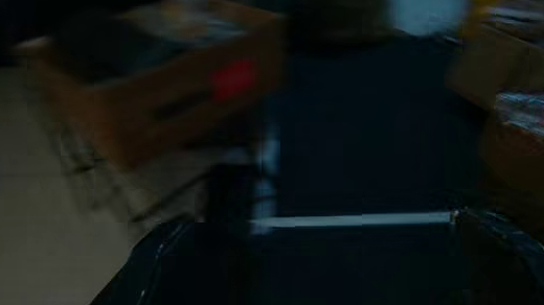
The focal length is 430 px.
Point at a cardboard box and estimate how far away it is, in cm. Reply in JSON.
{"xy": [135, 117], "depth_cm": 77.9}
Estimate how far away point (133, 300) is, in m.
0.07
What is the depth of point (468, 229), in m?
0.10
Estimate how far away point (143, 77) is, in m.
0.76
